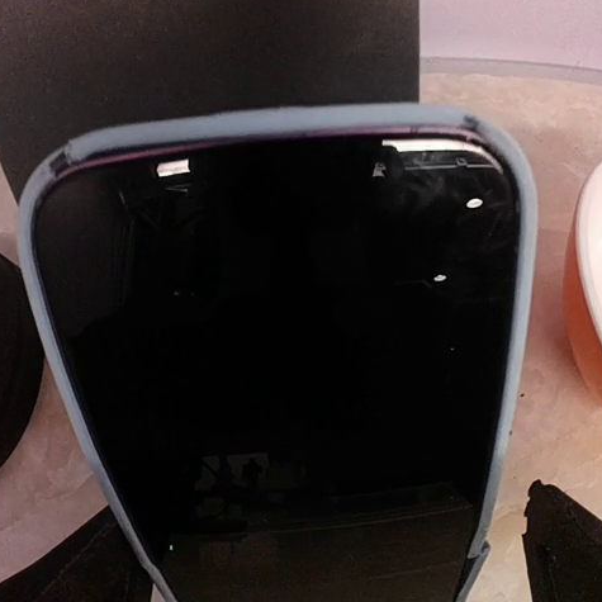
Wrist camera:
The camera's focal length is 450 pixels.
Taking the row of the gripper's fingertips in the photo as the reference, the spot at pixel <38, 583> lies below it.
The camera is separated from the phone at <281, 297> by 2 inches.
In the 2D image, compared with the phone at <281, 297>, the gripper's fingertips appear lower.
